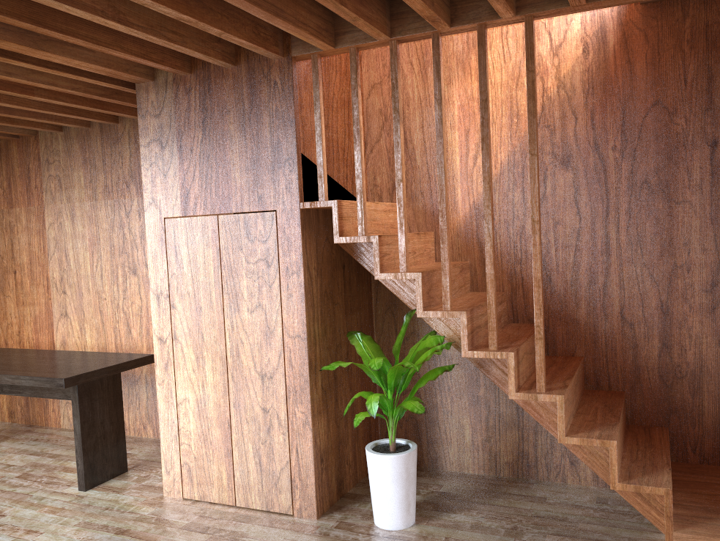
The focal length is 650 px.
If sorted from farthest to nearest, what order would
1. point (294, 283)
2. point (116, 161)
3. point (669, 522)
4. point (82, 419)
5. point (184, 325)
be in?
point (116, 161)
point (82, 419)
point (184, 325)
point (294, 283)
point (669, 522)

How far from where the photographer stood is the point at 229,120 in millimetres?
3310

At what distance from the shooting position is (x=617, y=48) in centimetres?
329

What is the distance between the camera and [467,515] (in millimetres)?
3226

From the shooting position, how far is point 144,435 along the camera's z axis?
189 inches

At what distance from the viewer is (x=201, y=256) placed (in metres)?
3.45

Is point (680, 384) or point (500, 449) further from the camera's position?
point (500, 449)

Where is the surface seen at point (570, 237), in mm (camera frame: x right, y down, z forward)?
(1123, -174, 3457)

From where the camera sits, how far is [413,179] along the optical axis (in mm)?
3798

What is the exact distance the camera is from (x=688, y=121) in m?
3.18

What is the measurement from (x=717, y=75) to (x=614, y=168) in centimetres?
62

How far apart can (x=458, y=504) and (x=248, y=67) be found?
2466 millimetres

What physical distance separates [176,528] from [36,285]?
2.78m

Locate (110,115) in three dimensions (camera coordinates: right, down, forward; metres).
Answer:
(-1.77, -1.10, 4.62)

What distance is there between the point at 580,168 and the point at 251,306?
6.11 ft

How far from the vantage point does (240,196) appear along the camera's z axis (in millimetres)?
3316

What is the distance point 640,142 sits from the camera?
3281 millimetres

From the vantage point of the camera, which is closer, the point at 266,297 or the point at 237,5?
the point at 237,5

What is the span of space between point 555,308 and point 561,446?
76cm

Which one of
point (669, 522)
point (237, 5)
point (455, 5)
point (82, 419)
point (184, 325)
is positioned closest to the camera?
point (237, 5)

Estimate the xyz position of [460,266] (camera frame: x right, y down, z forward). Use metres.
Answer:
(0.55, -0.02, 3.53)

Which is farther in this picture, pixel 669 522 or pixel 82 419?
pixel 82 419

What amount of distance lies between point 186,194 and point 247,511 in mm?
1699
